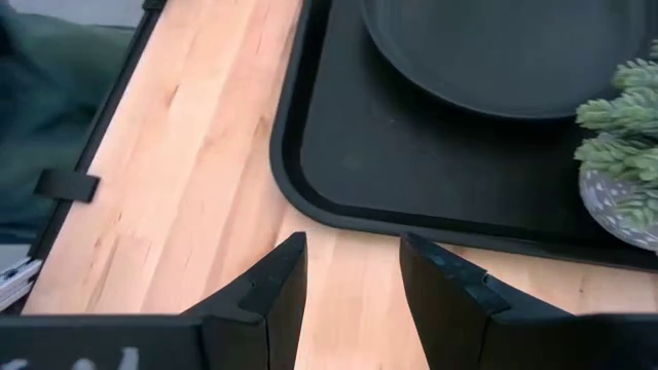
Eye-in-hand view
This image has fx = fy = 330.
> Is the tray near (394, 163) on the gripper's line, within 2 centimeters?
a: Yes b: No
b: No
> tool tip to the matt black plate near (515, 58), distance please
a: 26 centimeters b: 7 centimeters c: 14 centimeters
a: 26 centimeters
> Going 10 centimeters along the direction the fingers point: short of the tray near (394, 163) still?
a: No b: Yes
b: Yes
